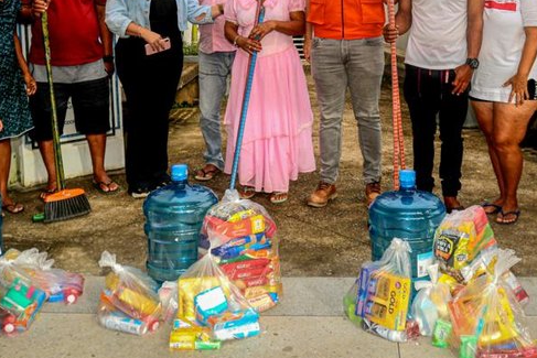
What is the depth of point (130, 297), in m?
3.225
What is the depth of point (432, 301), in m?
3.098
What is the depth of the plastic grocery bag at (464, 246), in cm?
324.4
